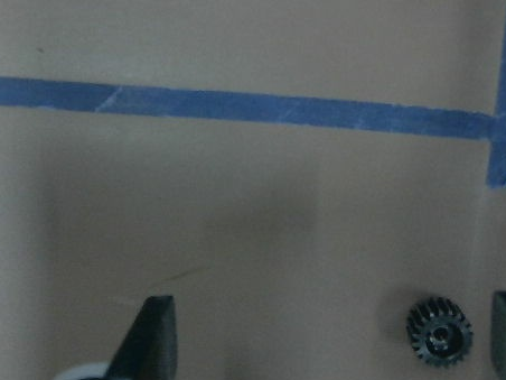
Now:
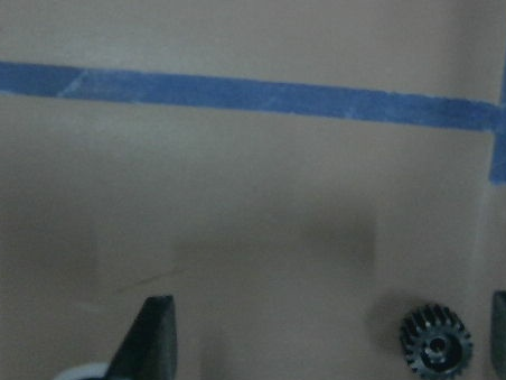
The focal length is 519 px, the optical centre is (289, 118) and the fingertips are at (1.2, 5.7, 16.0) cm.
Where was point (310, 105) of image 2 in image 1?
[323, 117]
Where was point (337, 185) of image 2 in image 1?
[348, 189]
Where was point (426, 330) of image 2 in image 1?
[430, 320]
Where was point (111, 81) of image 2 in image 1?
[143, 97]
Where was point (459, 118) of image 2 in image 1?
[458, 128]
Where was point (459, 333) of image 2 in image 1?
[460, 323]
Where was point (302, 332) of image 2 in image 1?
[318, 323]
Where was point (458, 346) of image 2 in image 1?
[459, 335]
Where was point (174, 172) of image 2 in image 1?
[200, 178]
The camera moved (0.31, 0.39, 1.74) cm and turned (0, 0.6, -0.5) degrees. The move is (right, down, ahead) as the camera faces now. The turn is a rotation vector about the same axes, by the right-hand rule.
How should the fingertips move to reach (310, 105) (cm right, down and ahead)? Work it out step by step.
In image 1: (323, 117)
Lens distortion: small
Without the rotation = (323, 117) rotated by (0, -0.6, 0.5) degrees = (318, 117)
Disparity in y = 117 - 105 = 12 px
Pixels from centre = 117 - 118 = -1 px
Depth = (focal length * move down - pixels from centre * move ahead) / disparity = (519 * 0.39 - (-1) * 1.74) / 12 = (202.41 - (-1.74)) / 12 = 204.15 / 12 = 17.0 cm
Right of the camera = (x - centre x) * depth / focal length = (310 - 289) * 17.0 / 519 = 0.7 cm
Down from the camera = (y - centre y) * depth / focal length = (105 - 118) * 17.0 / 519 = -0.4 cm
Offset = (right, down, depth) - fingertips = (0.7, -0.4, 17.0) - (1.2, 5.7, 16.0) = (-0.5, -6.1, 1.0) cm
Would the fingertips close on that exact spot? no
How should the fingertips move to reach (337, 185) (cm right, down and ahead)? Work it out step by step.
In image 1: (348, 189)
Lens distortion: small
Without the rotation = (348, 189) rotated by (0, -0.6, 0.5) degrees = (342, 189)
Disparity in x = 342 - 337 = 5 px, too small to triangulate
Depth by eye: about 16.8 cm
Right of the camera = (x - centre x) * depth / focal length = (337 - 289) * 16.8 / 519 = 1.6 cm
Down from the camera = (y - centre y) * depth / focal length = (185 - 118) * 16.8 / 519 = 2.2 cm
Offset = (right, down, depth) - fingertips = (1.6, 2.2, 16.8) - (1.2, 5.7, 16.0) = (0.4, -3.5, 0.8) cm
Would the fingertips close on that exact spot? no
